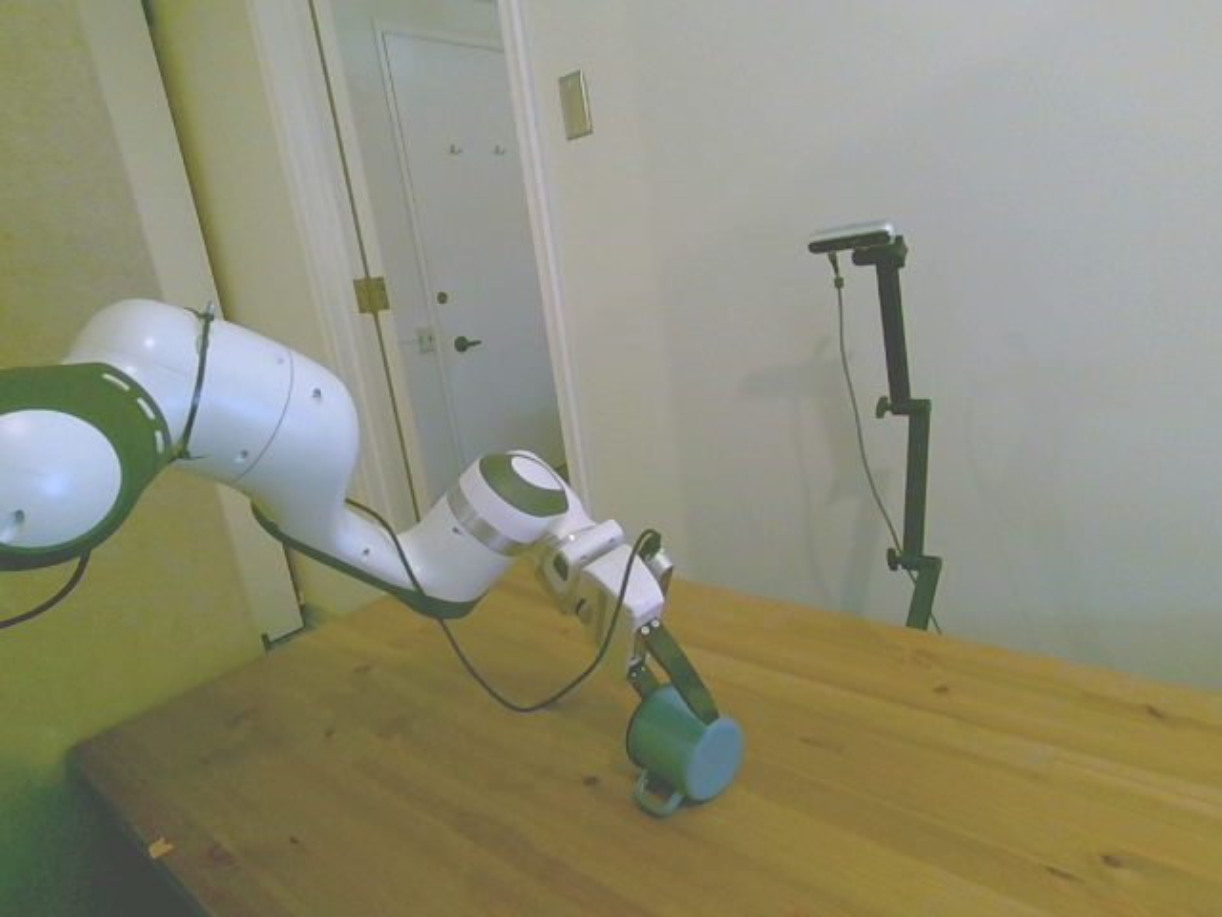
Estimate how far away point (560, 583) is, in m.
0.737
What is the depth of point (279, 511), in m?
0.573
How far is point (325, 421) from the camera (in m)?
0.541
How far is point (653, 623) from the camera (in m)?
0.682
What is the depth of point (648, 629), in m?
0.678
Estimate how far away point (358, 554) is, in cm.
65.2
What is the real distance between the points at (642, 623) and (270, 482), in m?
0.335
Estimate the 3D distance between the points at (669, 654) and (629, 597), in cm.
6.7
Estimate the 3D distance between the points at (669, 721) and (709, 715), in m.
0.093
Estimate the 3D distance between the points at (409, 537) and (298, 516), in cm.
16.0
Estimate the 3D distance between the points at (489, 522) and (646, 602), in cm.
16.1
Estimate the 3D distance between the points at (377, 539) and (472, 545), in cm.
8.5
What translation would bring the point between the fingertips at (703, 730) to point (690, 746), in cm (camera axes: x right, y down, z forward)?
-0.9, 2.6, 3.0
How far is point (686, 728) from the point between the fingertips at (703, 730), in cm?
4.3
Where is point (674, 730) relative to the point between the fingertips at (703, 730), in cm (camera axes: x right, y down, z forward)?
-2.3, 1.4, 3.8
